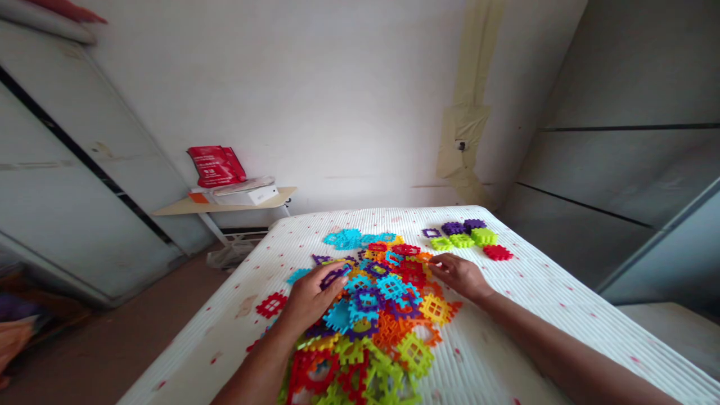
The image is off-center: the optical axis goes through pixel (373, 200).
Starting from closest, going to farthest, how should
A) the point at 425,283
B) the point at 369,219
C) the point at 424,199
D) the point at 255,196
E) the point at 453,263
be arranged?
the point at 453,263
the point at 425,283
the point at 369,219
the point at 255,196
the point at 424,199

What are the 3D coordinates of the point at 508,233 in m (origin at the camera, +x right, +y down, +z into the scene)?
(0.422, 0.137, 0.555)

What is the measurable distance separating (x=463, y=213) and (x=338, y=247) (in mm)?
492

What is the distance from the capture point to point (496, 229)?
1.903 feet

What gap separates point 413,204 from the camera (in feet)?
4.698

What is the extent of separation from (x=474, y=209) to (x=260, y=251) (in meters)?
0.781

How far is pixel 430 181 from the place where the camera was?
1.345 metres

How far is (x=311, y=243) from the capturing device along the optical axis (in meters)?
0.569

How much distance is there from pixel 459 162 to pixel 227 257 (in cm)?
187.1

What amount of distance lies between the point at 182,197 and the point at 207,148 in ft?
2.282

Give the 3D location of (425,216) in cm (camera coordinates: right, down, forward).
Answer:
(19.8, 8.5, 67.8)

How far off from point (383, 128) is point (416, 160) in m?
0.368

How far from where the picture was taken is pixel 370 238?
565 mm

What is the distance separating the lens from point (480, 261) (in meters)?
0.453

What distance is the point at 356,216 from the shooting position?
2.333 feet

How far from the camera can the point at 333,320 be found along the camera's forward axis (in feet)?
0.960

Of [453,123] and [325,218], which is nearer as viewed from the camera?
[325,218]

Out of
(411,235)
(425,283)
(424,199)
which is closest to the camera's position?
(425,283)

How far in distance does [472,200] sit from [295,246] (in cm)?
131.5

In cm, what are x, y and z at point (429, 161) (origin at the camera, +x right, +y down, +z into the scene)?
(39.7, -36.2, 126.4)

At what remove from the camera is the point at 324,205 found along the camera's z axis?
1487 mm

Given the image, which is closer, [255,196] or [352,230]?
[352,230]
